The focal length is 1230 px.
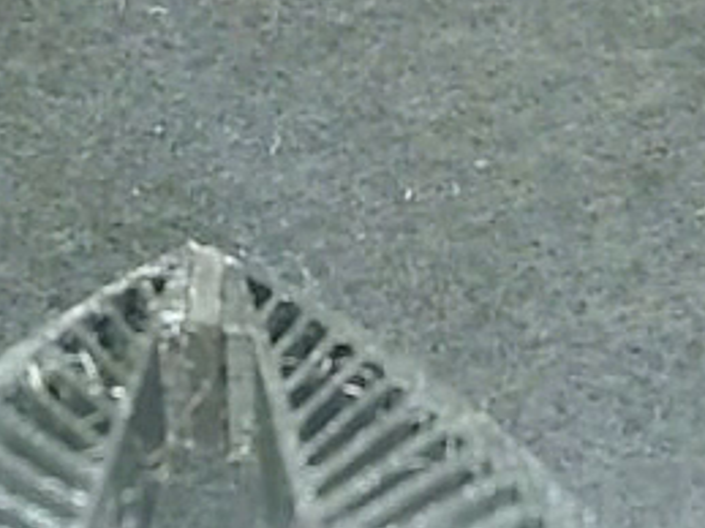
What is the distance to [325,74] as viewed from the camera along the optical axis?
0.143 metres

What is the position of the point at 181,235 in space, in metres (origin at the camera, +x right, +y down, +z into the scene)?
(-0.020, -0.003, 0.144)

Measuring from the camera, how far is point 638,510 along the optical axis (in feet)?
0.478

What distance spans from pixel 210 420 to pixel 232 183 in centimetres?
3.4

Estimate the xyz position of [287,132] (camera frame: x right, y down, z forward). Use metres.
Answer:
(-0.007, -0.015, 0.142)

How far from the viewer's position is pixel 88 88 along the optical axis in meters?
0.143

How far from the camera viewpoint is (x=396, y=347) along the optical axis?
0.474 feet

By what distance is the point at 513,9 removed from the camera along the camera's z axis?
0.145 meters

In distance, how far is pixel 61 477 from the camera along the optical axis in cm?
9.8

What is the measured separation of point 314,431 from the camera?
0.104 m

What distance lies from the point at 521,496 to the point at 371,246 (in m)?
0.050

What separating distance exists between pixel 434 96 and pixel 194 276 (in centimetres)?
4.0

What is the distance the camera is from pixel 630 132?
14.5 cm

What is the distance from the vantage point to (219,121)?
0.465 ft

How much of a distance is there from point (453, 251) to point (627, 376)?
24 millimetres

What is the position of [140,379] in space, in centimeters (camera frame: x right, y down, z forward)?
(-1.9, 1.0, 11.0)

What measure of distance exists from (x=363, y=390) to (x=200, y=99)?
1.93 inches
